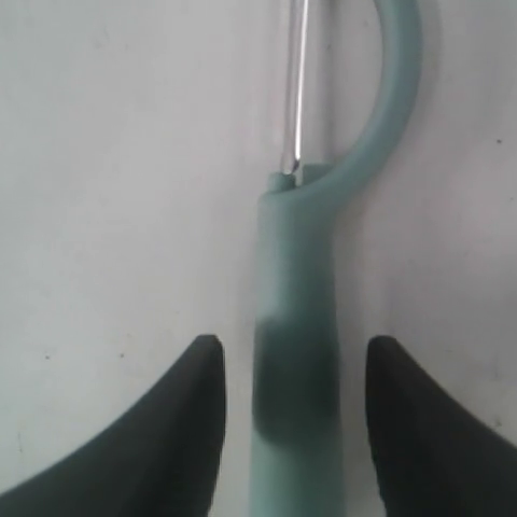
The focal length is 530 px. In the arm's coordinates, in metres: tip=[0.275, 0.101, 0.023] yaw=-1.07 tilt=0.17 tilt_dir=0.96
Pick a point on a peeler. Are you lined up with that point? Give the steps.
Peeler: at (296, 247)
Going straight down, the gripper lands at: (289, 376)
Offset right in the picture ≈ 0.001 m
Offset up in the picture ≈ 0.028 m
Picture right, in the arm's axes = (cos(yaw), sin(yaw)) = (cos(-1.07), sin(-1.07)) = (0.480, -0.877)
Picture up, in the arm's axes = (-sin(yaw), cos(yaw)) = (0.877, 0.480)
Move = offset right × picture right + offset up × picture up = 0.001 × (0.480, -0.877) + 0.028 × (0.877, 0.480) = (0.025, 0.013) m
New position = tip + move = (0.275, 0.101) + (0.025, 0.013) = (0.300, 0.114) m
Length of the move = √(0.025² + 0.013²) = 0.028 m
Lined up (within 0.02 m)? 0.028 ≥ 0.02, so no
